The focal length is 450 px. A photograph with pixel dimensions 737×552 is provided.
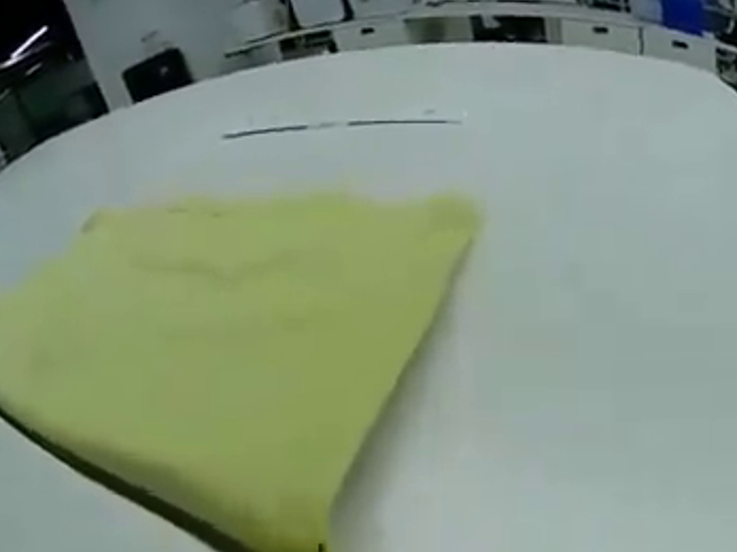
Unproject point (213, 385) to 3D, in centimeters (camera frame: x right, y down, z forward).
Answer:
(-6.1, 4.3, 16.6)

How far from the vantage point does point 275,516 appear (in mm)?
117

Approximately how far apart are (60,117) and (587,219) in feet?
19.275

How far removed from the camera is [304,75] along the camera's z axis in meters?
0.822

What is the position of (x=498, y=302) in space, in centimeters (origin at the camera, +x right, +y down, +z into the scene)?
(6.0, 1.1, 20.0)

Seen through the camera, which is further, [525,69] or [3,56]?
[3,56]

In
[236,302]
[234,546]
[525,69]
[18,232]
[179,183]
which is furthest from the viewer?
[525,69]

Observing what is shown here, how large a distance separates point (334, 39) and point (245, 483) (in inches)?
97.36

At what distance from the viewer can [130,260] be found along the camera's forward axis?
29.4cm

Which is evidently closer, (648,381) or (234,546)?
(234,546)

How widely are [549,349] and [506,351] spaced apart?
18mm

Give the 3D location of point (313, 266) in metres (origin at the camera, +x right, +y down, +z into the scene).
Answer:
(-0.028, -0.005, 0.225)

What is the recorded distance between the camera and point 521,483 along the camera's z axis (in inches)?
5.04

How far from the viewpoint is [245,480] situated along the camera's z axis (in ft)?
0.419

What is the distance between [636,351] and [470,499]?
9.8 centimetres

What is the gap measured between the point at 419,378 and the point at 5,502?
201mm

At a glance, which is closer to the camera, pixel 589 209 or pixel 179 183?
pixel 589 209

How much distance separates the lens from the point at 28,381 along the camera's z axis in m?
0.199

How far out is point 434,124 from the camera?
42.4cm

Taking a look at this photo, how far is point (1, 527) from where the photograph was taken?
126 millimetres

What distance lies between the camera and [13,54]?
3.818 meters

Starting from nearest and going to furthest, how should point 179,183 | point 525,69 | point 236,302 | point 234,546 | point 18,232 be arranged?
point 234,546 < point 236,302 < point 179,183 < point 18,232 < point 525,69

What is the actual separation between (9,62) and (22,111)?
2.468 ft
